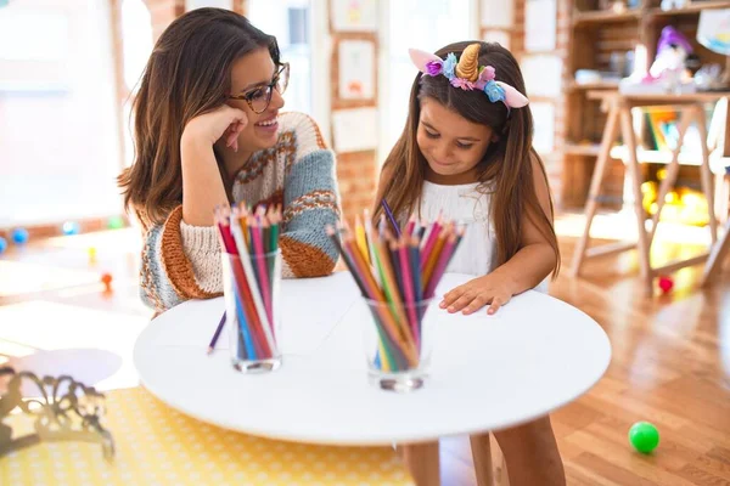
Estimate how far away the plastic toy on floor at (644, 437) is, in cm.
163.1
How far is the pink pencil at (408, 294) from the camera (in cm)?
68.4
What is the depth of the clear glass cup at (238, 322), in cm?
77.1
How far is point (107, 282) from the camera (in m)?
2.883
